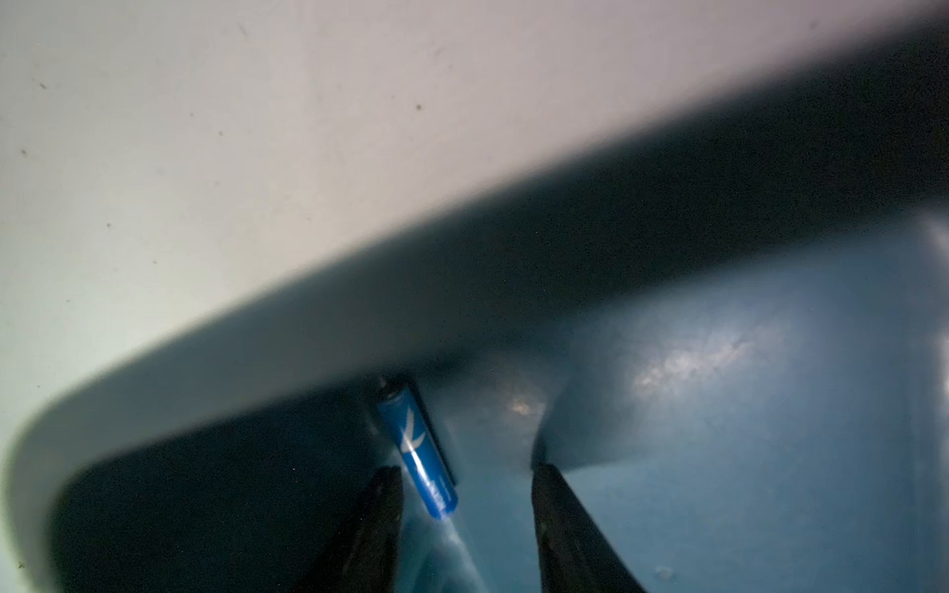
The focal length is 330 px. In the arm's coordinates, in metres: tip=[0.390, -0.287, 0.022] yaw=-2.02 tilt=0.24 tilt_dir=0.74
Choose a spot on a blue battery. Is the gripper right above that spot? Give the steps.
Blue battery: at (397, 402)
Going straight down, the gripper lands at: (478, 451)
Offset right in the picture ≈ -0.023 m
Offset up in the picture ≈ 0.019 m
Picture right, in the arm's axes = (cos(yaw), sin(yaw)) = (cos(-2.02), sin(-2.02)) = (-0.434, -0.901)
Picture up, in the arm's axes = (-sin(yaw), cos(yaw)) = (0.901, -0.434)
Move = offset right × picture right + offset up × picture up = -0.023 × (-0.434, -0.901) + 0.019 × (0.901, -0.434) = (0.027, 0.012) m
New position = tip + move = (0.390, -0.287) + (0.027, 0.012) = (0.417, -0.275) m
Distance to move = √(0.027² + 0.012²) = 0.030 m
Lined up (within 0.02 m)? 0.030 ≥ 0.02, so no
